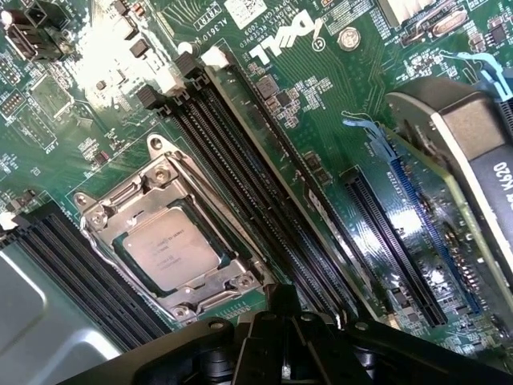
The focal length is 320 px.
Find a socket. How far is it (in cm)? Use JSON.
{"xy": [173, 233], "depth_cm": 15.7}
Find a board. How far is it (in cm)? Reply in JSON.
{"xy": [336, 88], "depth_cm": 12.7}
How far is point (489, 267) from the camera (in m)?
0.07
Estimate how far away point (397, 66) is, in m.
0.12
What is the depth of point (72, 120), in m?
0.15
